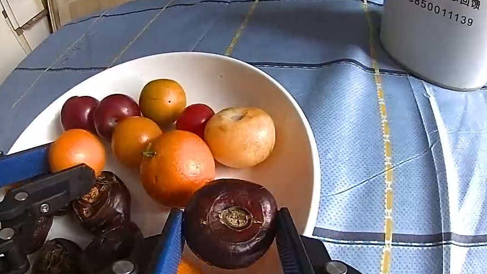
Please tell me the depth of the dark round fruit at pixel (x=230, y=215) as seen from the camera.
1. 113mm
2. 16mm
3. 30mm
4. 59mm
1.
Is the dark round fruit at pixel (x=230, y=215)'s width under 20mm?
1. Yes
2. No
2.
